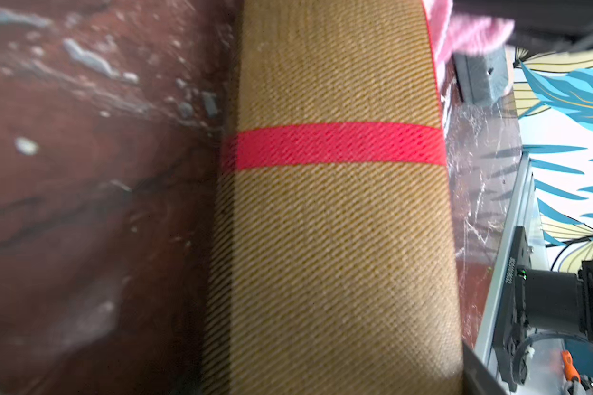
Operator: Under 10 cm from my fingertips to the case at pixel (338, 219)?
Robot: yes
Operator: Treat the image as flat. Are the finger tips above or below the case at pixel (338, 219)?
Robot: below
